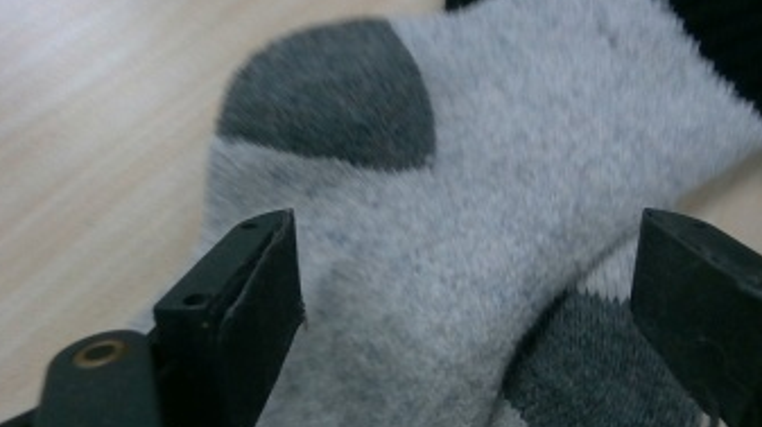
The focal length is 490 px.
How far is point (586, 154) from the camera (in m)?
0.135
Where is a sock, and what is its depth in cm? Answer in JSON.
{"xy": [469, 138], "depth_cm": 13.6}
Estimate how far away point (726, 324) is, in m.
0.073
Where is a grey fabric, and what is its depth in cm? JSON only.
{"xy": [326, 96], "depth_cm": 12.9}
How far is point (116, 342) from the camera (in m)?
0.064
